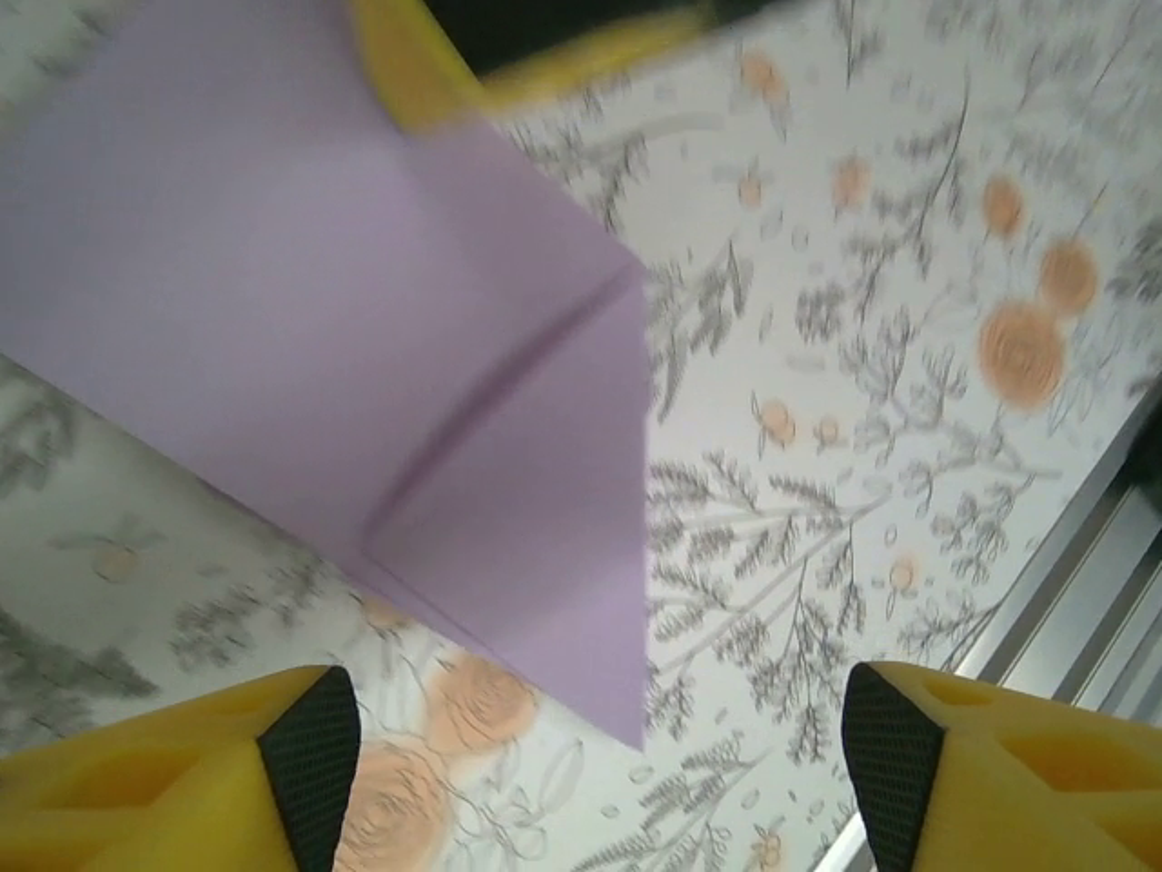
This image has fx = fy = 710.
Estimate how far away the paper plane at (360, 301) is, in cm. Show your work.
Physical size ≈ 18.4 cm
Edges: (46, 96), (643, 486)
Apparent size = √((643 - 46)² + (486 - 96)²) = 713 px
Depth = focal length × physical size / apparent size = 710 × 18.4 / 713 = 18.3 cm
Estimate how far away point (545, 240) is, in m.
0.206
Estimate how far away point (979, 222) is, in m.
0.257
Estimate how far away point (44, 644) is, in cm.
16.4
